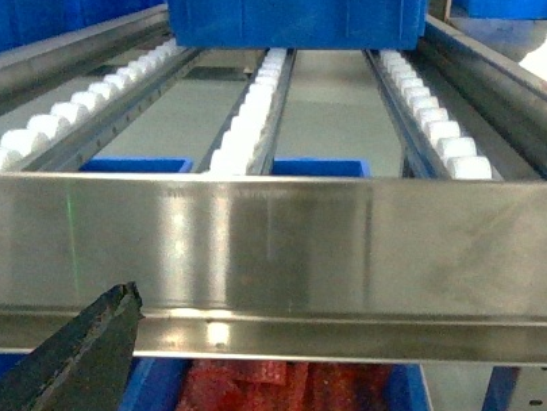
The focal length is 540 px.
Prompt: Camera distance of the point at <403, 81>? No need to be exact.
Response: 20 in.

Prompt: farther from camera: the point at <247, 104> or the point at <276, 376>?
Response: The point at <276, 376>.

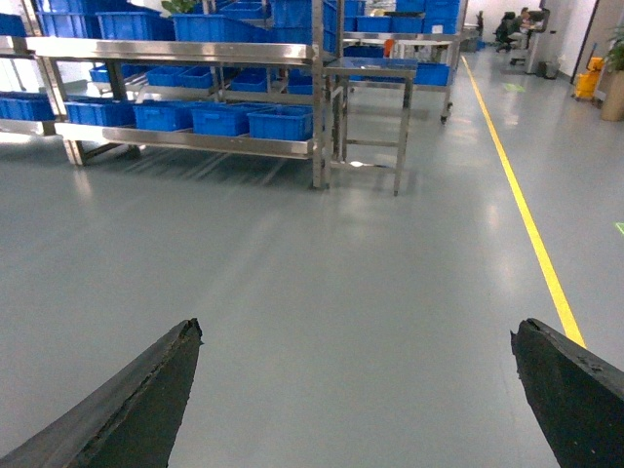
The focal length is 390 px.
Prompt: Camera distance of the point at <82, 122>? No need to be exact.
Response: 108 in.

Prompt: farther from camera: the point at <163, 117> or the point at <178, 364>?
Response: The point at <163, 117>.

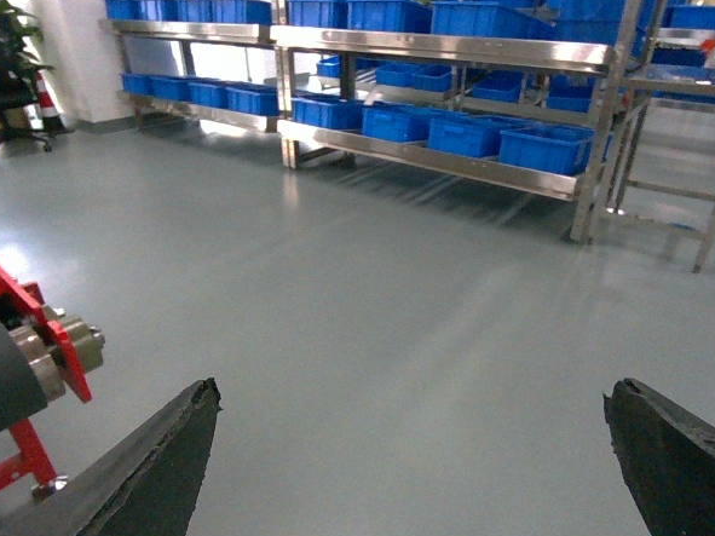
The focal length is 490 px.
Prompt: Camera distance of the point at <543, 148>? No need to be exact.
Response: 89 in.

Prompt: farther from camera: the point at <459, 130> or the point at <624, 84>?
Response: The point at <459, 130>.

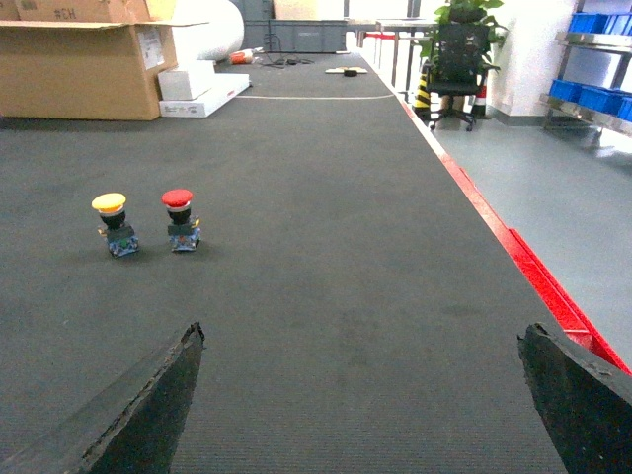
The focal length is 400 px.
Prompt: Camera distance of the point at <557, 427>? No need to be exact.
Response: 3 in.

Prompt: farther from camera: the point at <118, 214> or the point at <143, 24>?
Response: The point at <143, 24>.

